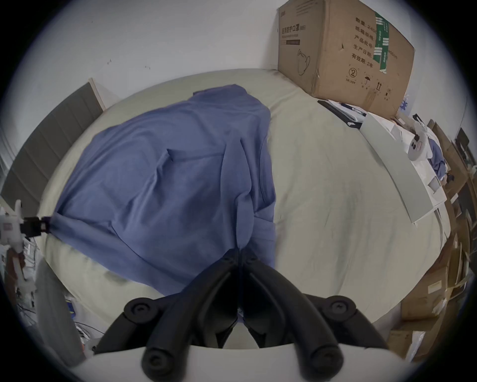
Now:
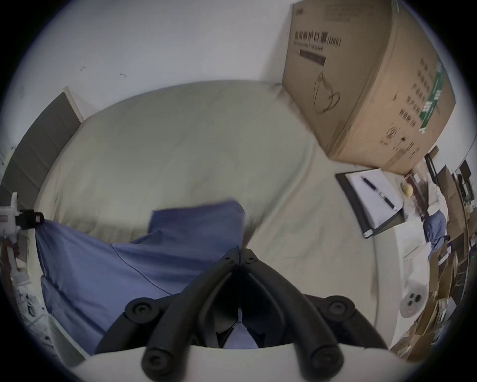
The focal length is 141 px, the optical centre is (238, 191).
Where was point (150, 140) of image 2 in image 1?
[183, 93]
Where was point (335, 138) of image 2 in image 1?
[312, 82]
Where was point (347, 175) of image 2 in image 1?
[326, 102]
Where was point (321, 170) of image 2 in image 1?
[303, 98]
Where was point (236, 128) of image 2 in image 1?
[244, 84]
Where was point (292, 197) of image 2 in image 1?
[285, 103]
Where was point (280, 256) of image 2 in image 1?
[281, 120]
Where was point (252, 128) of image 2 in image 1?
[255, 84]
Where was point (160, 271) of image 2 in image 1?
[195, 125]
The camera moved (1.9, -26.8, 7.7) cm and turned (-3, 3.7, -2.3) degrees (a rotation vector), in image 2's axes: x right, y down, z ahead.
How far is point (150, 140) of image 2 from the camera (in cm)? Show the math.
Same point in image 1: (183, 93)
Lens distortion: too large to triangulate
Depth by eye: about 32.4 cm
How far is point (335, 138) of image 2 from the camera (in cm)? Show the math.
Same point in image 1: (312, 82)
Lens distortion: too large to triangulate
Depth by eye: about 27.9 cm
